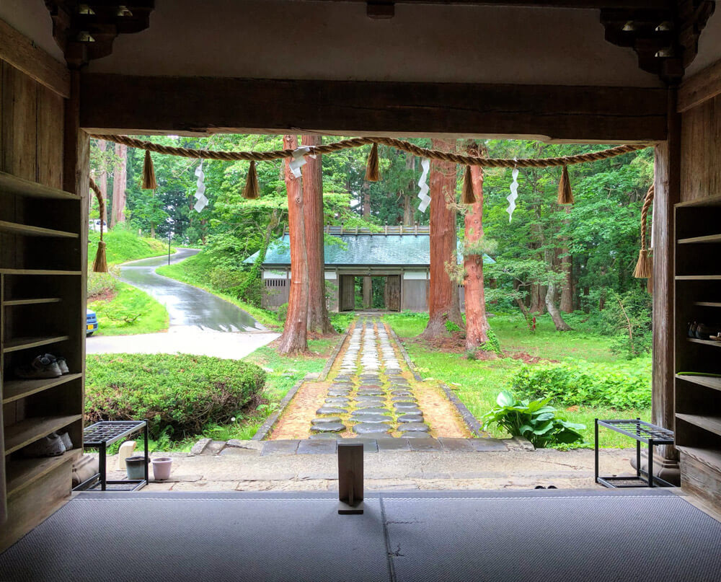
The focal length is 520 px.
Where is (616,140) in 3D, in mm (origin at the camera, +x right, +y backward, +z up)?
(1527, -3127, 896)

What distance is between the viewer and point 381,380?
742cm

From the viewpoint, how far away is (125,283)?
59.1 feet

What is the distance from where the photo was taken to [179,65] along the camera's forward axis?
9.78 ft

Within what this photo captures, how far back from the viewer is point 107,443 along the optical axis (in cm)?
289

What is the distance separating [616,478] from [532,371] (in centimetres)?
331

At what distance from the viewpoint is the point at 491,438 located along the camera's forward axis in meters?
4.45

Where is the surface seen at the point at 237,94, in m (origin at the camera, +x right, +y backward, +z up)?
(-0.70, -2.99, 1.12)

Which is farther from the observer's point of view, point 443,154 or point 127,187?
point 127,187

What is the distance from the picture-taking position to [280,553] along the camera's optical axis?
7.19 ft

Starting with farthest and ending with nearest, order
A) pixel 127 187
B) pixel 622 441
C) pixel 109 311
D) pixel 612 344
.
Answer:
pixel 127 187
pixel 109 311
pixel 612 344
pixel 622 441

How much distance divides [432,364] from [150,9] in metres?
7.02

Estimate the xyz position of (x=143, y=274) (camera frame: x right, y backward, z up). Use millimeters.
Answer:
(-8551, -20656, 654)

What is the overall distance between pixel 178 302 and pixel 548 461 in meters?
14.4

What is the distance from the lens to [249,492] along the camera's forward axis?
9.47 ft

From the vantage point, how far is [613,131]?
3098mm

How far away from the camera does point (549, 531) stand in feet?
7.96

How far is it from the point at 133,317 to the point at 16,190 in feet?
40.2

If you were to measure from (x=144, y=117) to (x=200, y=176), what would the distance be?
0.57m

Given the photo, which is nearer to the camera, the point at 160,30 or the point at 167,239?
the point at 160,30

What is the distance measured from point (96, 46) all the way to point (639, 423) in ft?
12.9

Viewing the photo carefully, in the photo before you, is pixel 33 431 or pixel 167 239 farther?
pixel 167 239

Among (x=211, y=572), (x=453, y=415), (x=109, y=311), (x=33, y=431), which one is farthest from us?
(x=109, y=311)
